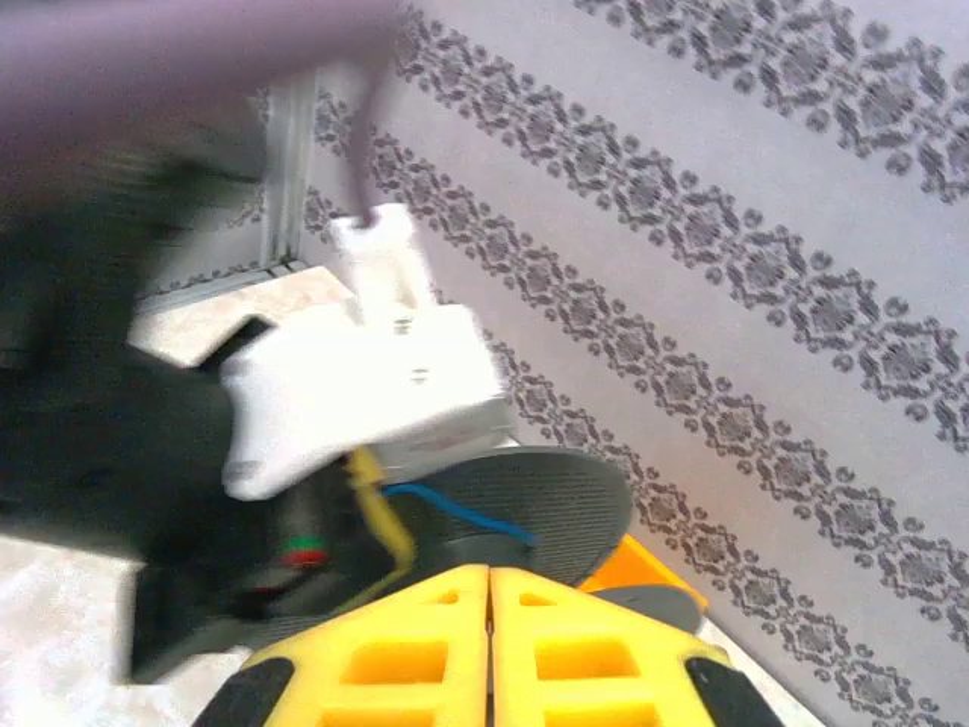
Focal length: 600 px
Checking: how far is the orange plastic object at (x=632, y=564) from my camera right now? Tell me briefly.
57.0 centimetres from the camera.
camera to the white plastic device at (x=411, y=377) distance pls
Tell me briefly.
About 15.8 centimetres from the camera.
